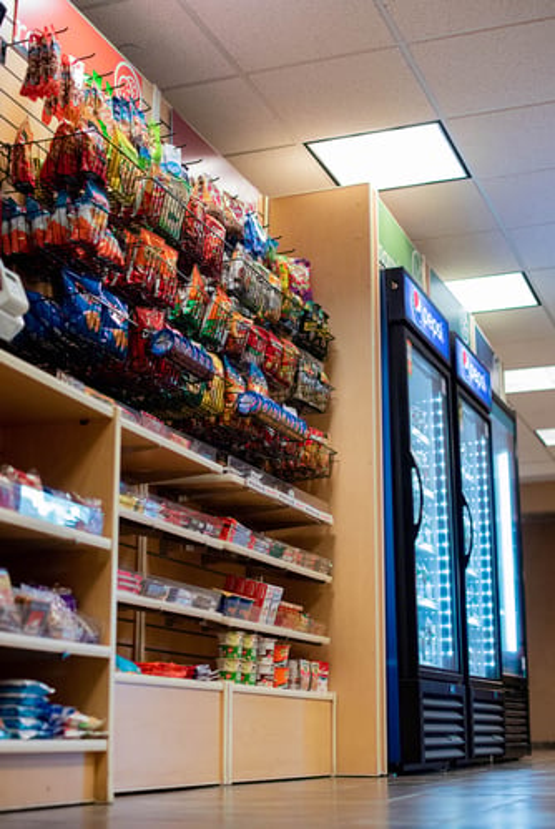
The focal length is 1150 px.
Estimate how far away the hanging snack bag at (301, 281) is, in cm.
548.4
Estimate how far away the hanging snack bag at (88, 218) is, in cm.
359.0
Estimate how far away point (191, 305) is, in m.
4.320
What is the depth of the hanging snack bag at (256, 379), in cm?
476.6
